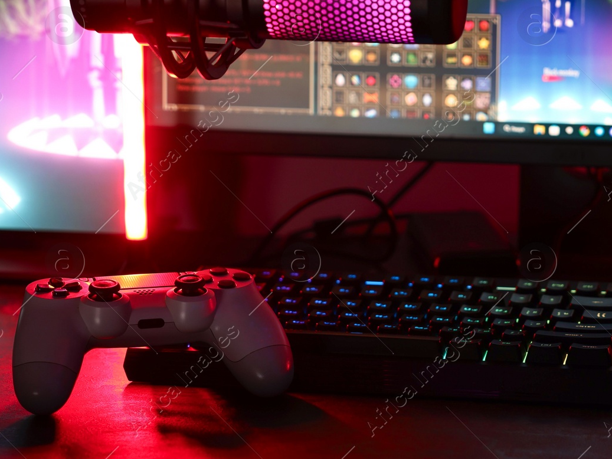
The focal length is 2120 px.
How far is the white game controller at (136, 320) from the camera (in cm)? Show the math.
Edges: (11, 363), (288, 340)
Actual span ≈ 15.7 cm
Span in the image = √((288 − 11)² + (363 − 340)²) = 278 px
Depth = focal length × actual span / span in the image = 2120 × 15.7 / 278 = 119.7 cm
